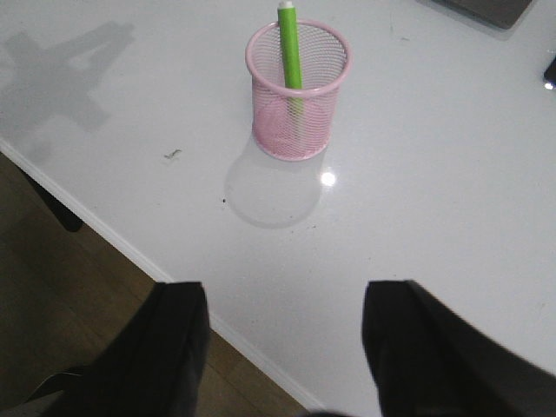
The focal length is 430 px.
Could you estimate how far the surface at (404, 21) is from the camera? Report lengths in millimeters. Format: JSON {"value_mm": 529}
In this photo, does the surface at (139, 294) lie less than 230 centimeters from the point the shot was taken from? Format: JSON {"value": true}
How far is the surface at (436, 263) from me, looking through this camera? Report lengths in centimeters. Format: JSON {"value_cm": 37.5}
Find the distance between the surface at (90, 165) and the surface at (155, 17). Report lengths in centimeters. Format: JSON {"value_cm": 21.7}
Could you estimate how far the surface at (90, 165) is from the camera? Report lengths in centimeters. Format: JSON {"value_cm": 41.7}
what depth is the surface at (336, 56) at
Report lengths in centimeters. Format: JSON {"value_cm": 37.4}
